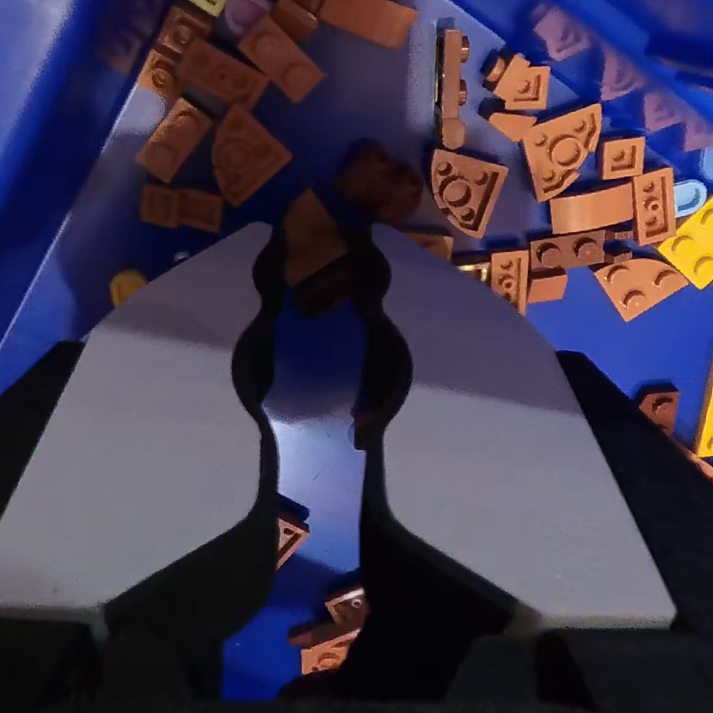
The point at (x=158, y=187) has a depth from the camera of 0.134 m.
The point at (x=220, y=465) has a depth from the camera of 0.079 m.
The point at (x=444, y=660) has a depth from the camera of 0.079 m.
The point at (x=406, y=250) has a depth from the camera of 0.117 m.
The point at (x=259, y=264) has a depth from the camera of 0.113 m.
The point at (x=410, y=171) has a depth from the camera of 0.138 m.
